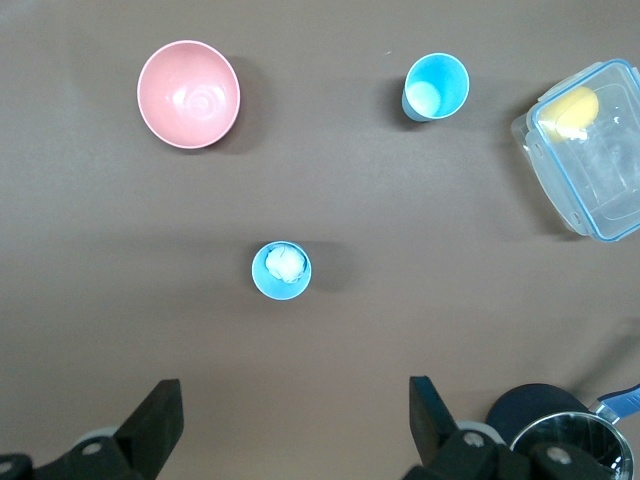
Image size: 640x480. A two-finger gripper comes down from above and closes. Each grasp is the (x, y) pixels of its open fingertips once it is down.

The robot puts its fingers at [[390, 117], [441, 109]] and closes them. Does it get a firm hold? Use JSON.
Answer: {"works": false, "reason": "blocked"}

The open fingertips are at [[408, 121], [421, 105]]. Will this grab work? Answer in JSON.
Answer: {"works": true}

